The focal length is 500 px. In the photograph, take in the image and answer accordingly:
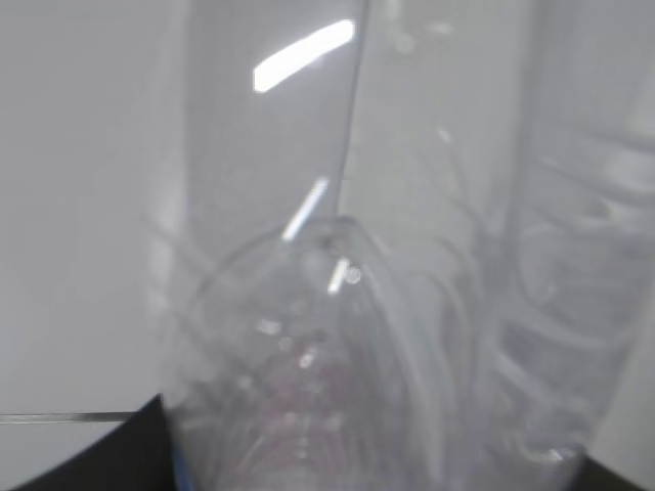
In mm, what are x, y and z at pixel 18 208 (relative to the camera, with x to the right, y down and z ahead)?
(-177, -12, 292)

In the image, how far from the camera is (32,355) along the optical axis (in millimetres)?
309

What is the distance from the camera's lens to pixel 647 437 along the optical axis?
247 mm

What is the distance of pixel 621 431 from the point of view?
26.5 centimetres

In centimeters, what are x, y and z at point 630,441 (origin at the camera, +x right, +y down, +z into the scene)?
(15.4, 10.8, 25.8)

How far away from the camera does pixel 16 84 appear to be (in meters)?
0.28

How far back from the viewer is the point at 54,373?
0.31 meters

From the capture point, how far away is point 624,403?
26.4cm

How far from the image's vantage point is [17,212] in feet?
0.96

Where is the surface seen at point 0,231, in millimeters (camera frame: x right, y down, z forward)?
(-189, 2, 294)

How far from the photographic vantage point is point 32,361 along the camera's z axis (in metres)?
0.31

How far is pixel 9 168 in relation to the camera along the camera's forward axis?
0.946 feet
